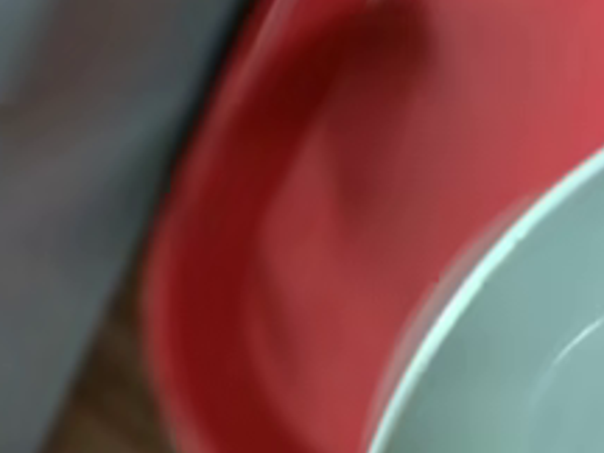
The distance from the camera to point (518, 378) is 0.134m.
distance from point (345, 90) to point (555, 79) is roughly 0.041m
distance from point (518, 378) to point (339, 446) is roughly 0.058m
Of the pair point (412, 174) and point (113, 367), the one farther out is point (113, 367).
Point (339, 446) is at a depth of 0.182m.
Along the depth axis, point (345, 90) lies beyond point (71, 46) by 0.027m.
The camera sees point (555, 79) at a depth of 0.165m.
